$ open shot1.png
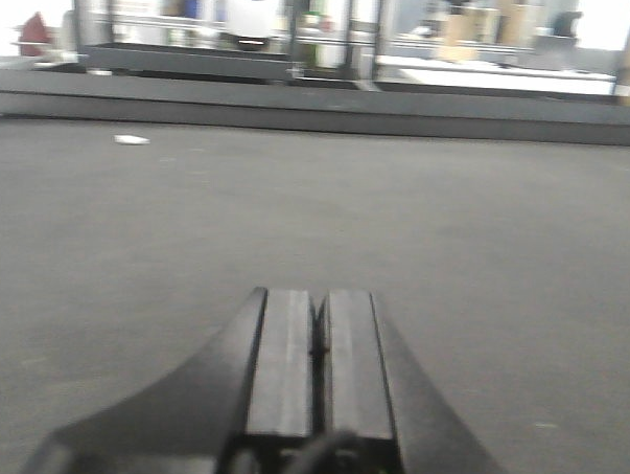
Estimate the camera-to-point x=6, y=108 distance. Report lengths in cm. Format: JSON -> {"answer_cm": 90.5}
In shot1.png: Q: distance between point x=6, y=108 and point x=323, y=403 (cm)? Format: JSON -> {"answer_cm": 102.1}
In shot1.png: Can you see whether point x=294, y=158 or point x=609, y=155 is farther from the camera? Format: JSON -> {"answer": "point x=609, y=155"}
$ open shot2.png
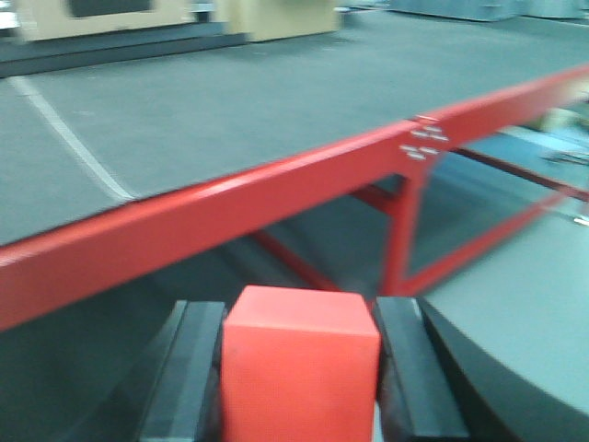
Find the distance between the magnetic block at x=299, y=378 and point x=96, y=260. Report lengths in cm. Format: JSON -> {"answer_cm": 59.0}
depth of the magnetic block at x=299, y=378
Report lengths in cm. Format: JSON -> {"answer_cm": 9.9}
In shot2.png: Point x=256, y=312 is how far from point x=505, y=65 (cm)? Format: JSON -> {"answer_cm": 147.7}
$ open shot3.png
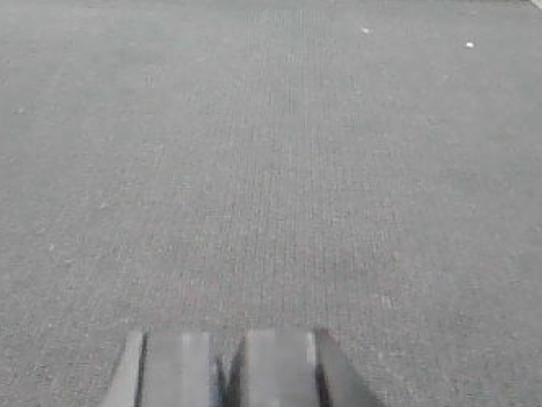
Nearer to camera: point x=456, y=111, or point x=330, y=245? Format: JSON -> {"answer": "point x=330, y=245"}
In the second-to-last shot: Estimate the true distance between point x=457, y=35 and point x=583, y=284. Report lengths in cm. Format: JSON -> {"answer_cm": 101.5}
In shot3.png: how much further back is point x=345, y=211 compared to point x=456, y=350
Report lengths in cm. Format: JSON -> {"answer_cm": 10.1}
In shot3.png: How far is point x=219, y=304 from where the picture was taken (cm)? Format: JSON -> {"answer_cm": 36.2}
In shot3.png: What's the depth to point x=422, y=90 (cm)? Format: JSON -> {"answer_cm": 61.6}
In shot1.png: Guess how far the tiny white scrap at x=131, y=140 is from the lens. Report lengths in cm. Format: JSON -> {"answer_cm": 80.7}
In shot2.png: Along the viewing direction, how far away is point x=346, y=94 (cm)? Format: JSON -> {"answer_cm": 111.7}
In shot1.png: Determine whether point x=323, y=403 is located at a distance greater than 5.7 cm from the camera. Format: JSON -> {"answer": true}
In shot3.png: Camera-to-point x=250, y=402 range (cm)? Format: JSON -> {"answer_cm": 9.7}
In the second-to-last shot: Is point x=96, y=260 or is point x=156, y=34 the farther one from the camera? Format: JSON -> {"answer": "point x=156, y=34"}
